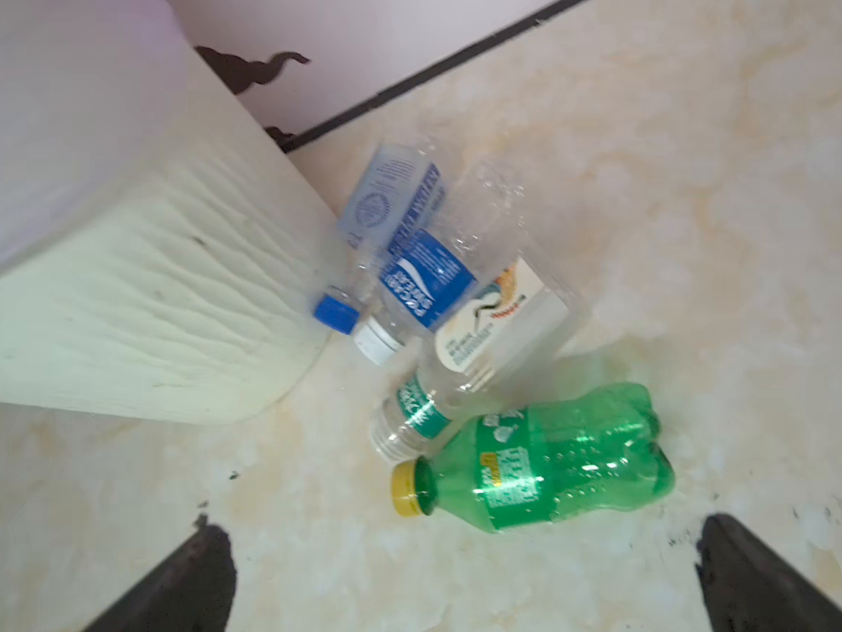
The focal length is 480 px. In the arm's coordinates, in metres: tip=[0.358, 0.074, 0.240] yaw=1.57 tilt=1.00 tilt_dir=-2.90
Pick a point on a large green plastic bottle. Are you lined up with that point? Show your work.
Large green plastic bottle: pixel (558, 459)
Spot straight below the gripper: (597, 543)
Error right in the picture ≈ -0.008 m
Error up in the picture ≈ 0.037 m
Picture right, in the arm's axes = (cos(yaw), sin(yaw)) = (cos(1.57), sin(1.57)) = (0.001, 1.000)
Picture up, in the arm's axes = (-sin(yaw), cos(yaw)) = (-1.000, 0.001)
Move = error right * picture right + error up * picture up = -0.008 * (0.001, 1.000) + 0.037 * (-1.000, 0.001) = (-0.037, -0.008) m
Goal = tip + move = (0.358, 0.074) + (-0.037, -0.008) = (0.321, 0.066) m
Distance to move = sqrt((-0.037)^2 + (-0.008)^2) = 0.038 m
Lined up (within 0.02 m)? 0.038 >= 0.02, so no
